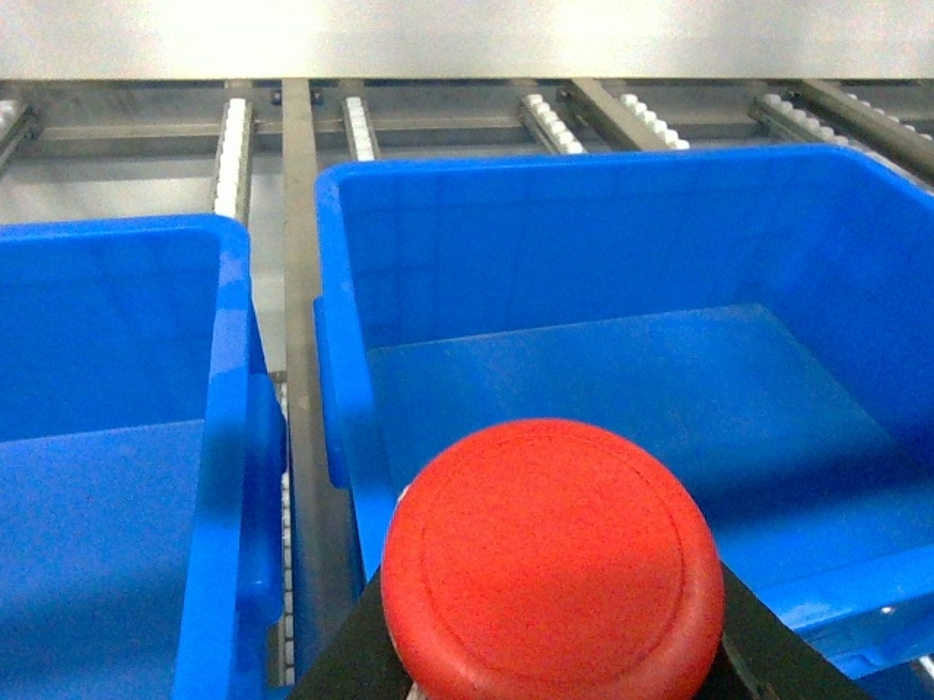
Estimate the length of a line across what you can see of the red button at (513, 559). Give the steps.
Real span ≈ 3.8 cm
Edges: (383, 559), (718, 559)
Span in pixels = 718 − 383 = 335 px
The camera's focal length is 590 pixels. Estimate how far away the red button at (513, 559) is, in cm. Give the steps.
Distance = focal length × real span / span in pixels = 590 × 3.8 / 335 = 6.7 cm
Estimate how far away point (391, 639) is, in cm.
6.4
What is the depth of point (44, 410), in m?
0.377
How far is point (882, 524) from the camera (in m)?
0.421
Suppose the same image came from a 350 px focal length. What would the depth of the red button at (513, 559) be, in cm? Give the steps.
Distance = focal length × real span / span in pixels = 350 × 3.8 / 335 = 4.0 cm
